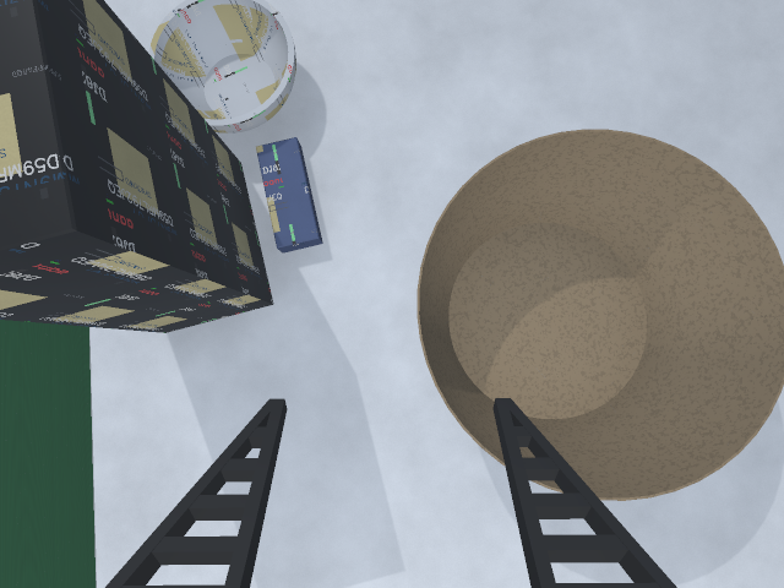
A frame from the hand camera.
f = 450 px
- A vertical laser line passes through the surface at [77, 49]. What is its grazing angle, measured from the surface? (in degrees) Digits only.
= 0
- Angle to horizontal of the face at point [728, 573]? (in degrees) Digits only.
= 0
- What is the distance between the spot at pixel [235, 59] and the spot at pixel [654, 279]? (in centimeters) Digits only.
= 37.0
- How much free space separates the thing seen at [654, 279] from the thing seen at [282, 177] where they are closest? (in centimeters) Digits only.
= 9.5
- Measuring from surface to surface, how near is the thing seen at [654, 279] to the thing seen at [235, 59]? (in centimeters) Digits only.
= 16.0
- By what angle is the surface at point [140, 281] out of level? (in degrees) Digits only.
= 90
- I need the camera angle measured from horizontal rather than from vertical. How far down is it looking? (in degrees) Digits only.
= 83
